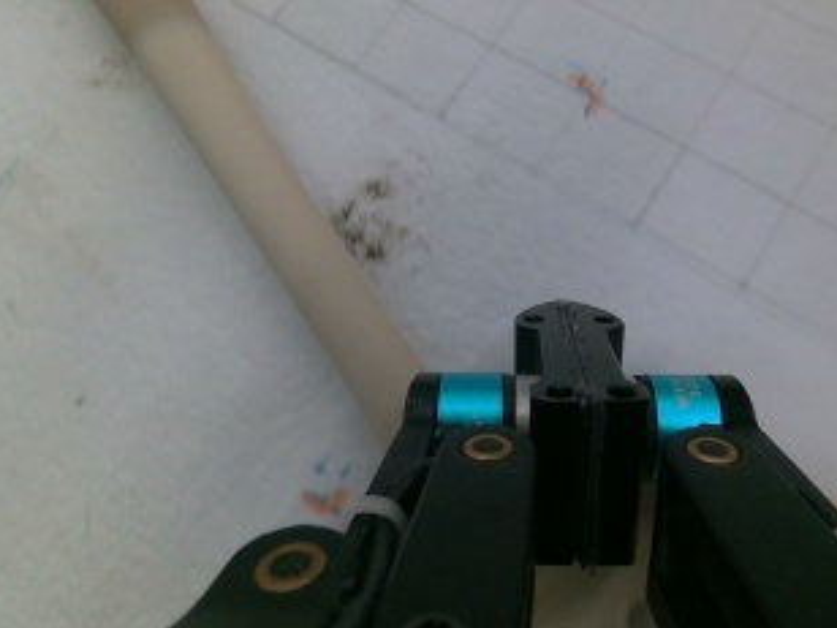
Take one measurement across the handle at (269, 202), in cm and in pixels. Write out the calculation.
Actual size ≈ 1.4 cm
Edge pixels: (243, 220), (300, 183)
Size in the image = √((300 - 243)² + (220 - 183)²) = 68 px
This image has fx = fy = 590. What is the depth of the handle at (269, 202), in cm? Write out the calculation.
Distance = focal length · actual size / size in the image = 590 · 1.4 / 68 = 12.1 cm
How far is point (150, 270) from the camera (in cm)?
12.5
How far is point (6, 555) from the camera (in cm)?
11.4
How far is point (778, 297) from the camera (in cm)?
11.5
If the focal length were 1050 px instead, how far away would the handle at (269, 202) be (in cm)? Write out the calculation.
Distance = focal length · actual size / size in the image = 1050 · 1.4 / 68 = 21.6 cm
